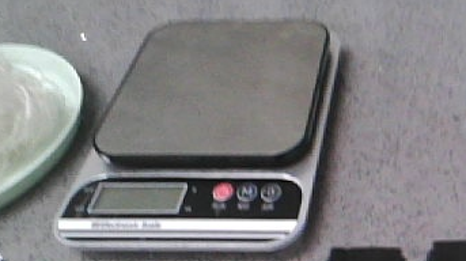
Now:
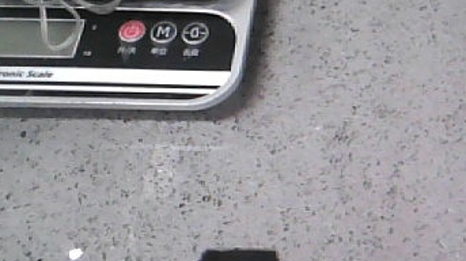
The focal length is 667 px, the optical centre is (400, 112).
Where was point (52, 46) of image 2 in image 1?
[161, 205]
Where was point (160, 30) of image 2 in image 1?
[245, 191]
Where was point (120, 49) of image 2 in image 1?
[213, 205]
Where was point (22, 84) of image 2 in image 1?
[137, 233]
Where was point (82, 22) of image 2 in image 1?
[185, 187]
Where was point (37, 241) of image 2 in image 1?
out of view
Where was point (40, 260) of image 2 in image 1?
out of view
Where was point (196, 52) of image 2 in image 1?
[271, 206]
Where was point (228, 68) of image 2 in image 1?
[296, 218]
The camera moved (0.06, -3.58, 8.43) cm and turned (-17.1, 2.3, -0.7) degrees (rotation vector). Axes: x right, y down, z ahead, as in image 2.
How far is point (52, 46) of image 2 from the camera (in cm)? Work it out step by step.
Same point in image 1: (161, 205)
Lens distortion: small
Corrected for the turn = (161, 205) rotated by (17.1, -2.3, 0.7) degrees = (129, 1)
Disparity in x = 129 - 52 = 77 px
Pixels from centre = 129 - 400 = -271 px
Depth = (focal length * move right - pixels from centre * move ahead) / disparity = (667 * 0.06 - (-271) * 8.43) / 77 = (40.02 - (-2284.53)) / 77 = 2324.55 / 77 = 30.2 cm
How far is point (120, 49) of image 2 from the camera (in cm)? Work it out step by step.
Same point in image 1: (213, 205)
Lens distortion: small
Corrected for the turn = (213, 205) rotated by (17.1, -2.3, 0.7) degrees = (183, 2)
Disparity in x = 183 - 120 = 63 px
Pixels from centre = 183 - 400 = -217 px
Depth = (focal length * move right - pixels from centre * move ahead) / disparity = (667 * 0.06 - (-217) * 8.43) / 63 = (40.02 - (-1829.31)) / 63 = 1869.33 / 63 = 29.7 cm
